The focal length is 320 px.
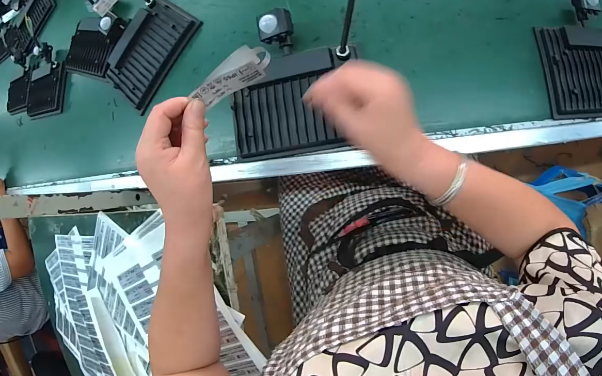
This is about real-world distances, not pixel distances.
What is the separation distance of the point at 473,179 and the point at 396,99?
0.364ft

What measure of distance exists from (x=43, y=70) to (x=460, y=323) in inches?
35.52

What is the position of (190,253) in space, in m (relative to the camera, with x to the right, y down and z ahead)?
(-0.097, 0.059, 0.265)

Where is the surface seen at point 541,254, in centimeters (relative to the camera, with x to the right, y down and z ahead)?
(23.5, 7.3, 24.1)

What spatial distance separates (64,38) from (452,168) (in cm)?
88.7

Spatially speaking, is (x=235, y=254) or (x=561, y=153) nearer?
(x=235, y=254)

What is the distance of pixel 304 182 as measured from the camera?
0.669m

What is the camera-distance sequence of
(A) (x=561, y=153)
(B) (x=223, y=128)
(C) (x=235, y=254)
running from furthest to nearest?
1. (A) (x=561, y=153)
2. (C) (x=235, y=254)
3. (B) (x=223, y=128)

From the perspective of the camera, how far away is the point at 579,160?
856 mm

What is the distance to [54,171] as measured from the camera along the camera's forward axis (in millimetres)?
578

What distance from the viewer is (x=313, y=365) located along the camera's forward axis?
0.215 m

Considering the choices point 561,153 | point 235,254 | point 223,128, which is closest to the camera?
point 223,128

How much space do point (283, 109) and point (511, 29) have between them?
1.085ft

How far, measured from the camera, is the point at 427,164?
0.283m

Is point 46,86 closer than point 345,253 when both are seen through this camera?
No

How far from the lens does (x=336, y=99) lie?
0.889 feet

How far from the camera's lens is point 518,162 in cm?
96.5

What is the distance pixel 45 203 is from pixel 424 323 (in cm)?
46.2

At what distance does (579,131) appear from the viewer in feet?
0.963

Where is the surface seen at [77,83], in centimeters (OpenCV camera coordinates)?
(-50.1, -21.8, 54.6)

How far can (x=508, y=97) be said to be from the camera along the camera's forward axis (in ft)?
1.071

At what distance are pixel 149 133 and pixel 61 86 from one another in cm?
54.7
